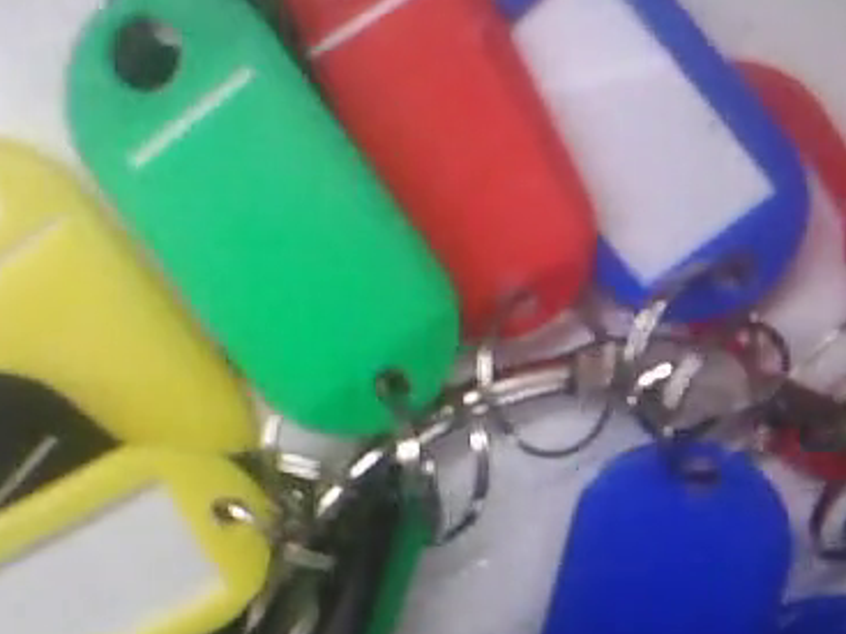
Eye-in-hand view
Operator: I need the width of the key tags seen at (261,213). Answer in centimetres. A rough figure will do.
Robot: 2 cm
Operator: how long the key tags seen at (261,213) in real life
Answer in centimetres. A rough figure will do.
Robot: 4 cm
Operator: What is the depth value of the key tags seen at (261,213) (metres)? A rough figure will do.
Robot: 0.11 m
